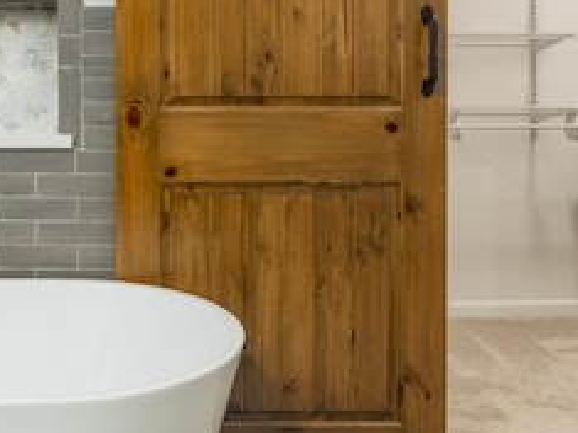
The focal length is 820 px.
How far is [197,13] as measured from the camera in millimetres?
2110

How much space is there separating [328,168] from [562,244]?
2.50 meters

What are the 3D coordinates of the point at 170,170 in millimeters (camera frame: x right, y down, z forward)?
(-309, -120, 2141)

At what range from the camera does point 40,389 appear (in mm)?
2048

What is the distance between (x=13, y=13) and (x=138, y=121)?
20.4 inches

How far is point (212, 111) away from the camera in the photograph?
2.14 metres

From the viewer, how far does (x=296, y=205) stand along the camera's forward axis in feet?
7.33

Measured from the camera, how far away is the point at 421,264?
2303 millimetres

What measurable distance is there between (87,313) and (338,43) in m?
0.95

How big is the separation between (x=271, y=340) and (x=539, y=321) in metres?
2.45

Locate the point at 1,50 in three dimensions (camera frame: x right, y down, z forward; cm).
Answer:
(-81, -47, 221)

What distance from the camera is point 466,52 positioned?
417 centimetres

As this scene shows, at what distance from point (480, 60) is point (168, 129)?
245 centimetres

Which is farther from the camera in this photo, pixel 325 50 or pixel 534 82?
pixel 534 82

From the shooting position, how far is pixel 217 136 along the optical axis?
2152mm

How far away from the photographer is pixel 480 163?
4271 mm

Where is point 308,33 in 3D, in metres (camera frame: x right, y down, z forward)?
(0.05, -0.48, 2.17)

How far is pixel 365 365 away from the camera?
2320 mm

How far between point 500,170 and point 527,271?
511 millimetres

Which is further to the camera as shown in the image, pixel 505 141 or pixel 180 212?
pixel 505 141

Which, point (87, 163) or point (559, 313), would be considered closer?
point (87, 163)
